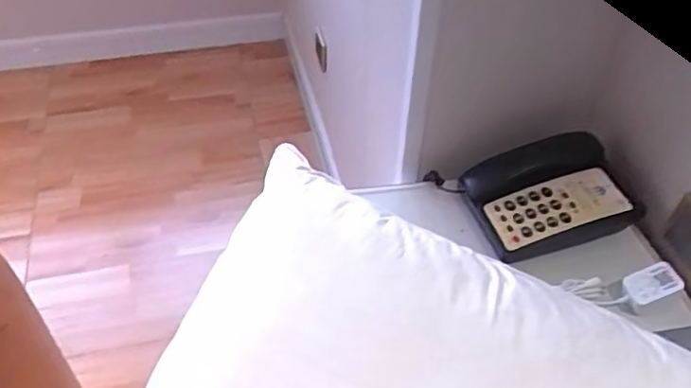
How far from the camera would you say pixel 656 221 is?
2.682ft

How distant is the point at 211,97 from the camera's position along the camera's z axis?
6.724 feet

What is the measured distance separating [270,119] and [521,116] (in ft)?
3.055

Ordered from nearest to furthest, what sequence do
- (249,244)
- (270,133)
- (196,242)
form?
(249,244), (196,242), (270,133)

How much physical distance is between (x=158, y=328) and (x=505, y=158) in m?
0.926

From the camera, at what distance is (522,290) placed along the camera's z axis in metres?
0.597

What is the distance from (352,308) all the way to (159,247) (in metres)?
1.060

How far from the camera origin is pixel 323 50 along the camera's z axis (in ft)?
5.557

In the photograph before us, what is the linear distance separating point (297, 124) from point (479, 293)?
1.330 meters

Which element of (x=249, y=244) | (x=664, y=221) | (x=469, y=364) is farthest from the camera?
(x=664, y=221)

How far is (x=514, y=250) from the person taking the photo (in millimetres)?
800

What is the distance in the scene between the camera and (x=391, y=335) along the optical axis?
56.2cm

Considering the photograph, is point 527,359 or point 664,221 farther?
point 664,221

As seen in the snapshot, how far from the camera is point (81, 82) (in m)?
2.205

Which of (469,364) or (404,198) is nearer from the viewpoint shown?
(469,364)

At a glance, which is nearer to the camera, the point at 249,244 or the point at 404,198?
the point at 249,244

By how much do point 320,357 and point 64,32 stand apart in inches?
73.29

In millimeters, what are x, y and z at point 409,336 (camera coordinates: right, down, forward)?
(58, 129, 557)

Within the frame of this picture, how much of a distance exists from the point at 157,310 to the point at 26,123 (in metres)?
0.870

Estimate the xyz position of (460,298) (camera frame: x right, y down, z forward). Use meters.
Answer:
(0.109, 0.099, 0.581)

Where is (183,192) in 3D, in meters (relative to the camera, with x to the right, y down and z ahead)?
(-0.462, -0.004, 1.748)

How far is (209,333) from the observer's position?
2.085ft

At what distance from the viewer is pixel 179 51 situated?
2110 millimetres
